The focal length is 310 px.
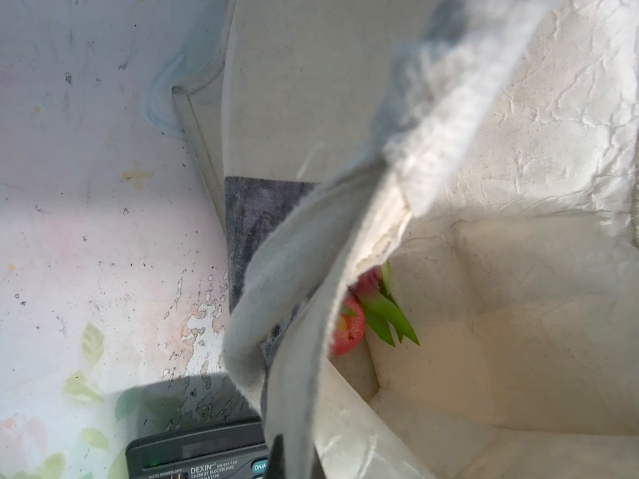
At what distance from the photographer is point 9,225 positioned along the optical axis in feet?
0.698

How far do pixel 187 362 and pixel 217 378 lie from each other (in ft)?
0.099

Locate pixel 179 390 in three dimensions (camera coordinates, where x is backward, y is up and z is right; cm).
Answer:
(-25.0, -12.4, -12.3)

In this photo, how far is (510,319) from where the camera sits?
0.869ft

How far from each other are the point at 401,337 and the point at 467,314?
0.061 m

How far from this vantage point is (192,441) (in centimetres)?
21.7

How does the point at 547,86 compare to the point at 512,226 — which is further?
the point at 512,226

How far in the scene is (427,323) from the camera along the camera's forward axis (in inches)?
11.30

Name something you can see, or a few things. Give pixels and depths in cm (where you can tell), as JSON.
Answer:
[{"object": "flowered table", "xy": [7, 209], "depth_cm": 21.3}, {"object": "bag", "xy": [527, 312], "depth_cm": 25.7}, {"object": "pink dragon fruit", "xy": [349, 325]}, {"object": "black calculator", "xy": [192, 473], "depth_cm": 22.3}]

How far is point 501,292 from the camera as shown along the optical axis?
0.269 m

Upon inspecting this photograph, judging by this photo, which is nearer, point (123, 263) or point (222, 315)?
point (123, 263)

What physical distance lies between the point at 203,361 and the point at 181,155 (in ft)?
0.571

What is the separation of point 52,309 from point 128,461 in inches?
4.88

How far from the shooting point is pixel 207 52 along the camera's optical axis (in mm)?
290

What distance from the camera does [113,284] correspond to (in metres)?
0.237

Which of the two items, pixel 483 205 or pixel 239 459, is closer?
pixel 239 459

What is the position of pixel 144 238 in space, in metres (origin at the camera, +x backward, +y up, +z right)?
(-0.251, 0.000, -0.150)

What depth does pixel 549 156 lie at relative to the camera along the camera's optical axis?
237 mm
